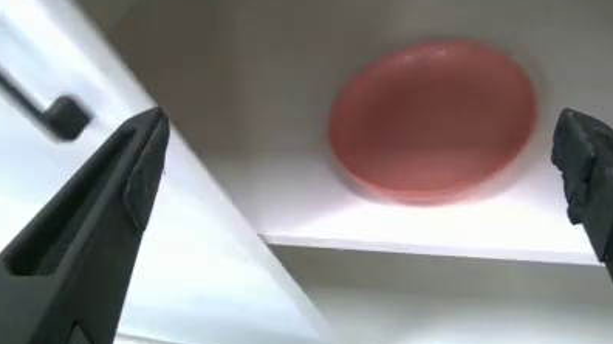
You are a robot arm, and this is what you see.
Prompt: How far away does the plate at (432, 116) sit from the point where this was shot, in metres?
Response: Approximately 0.405 metres.

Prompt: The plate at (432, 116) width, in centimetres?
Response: Approximately 16.8 centimetres.

